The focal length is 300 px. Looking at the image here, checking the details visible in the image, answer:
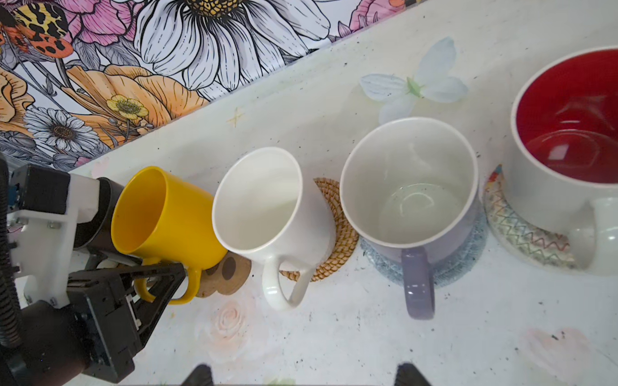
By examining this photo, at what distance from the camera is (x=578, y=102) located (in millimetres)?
203

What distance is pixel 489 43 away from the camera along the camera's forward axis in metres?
0.316

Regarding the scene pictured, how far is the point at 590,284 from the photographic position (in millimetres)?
207

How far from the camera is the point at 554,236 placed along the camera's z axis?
221 mm

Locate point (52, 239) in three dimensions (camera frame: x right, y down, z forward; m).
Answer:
(-0.180, 0.030, 0.206)

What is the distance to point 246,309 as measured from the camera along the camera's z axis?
1.038 feet

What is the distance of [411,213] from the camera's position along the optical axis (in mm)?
269

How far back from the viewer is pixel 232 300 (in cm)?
32.9

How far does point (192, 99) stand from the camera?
1.742 ft

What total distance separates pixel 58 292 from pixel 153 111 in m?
0.421

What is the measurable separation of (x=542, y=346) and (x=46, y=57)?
66.7 cm

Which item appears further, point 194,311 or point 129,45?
point 129,45

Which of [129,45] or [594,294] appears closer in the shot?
[594,294]

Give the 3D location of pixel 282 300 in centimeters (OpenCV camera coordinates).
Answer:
(-1.9, 7.0, 20.6)

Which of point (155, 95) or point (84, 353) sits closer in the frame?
point (84, 353)

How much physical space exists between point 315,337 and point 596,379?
0.196 metres

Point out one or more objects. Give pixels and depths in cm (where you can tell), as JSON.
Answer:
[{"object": "lavender cup", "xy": [409, 184], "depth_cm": 27.6}, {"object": "lacy coaster", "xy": [524, 236], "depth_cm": 23.0}, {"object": "brown paw-print coaster", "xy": [230, 274], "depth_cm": 33.6}, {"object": "yellow cup", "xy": [160, 218]}, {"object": "red-inside cup", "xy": [612, 119], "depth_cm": 20.1}, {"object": "rattan coaster", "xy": [340, 227]}]

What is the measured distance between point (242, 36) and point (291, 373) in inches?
15.97
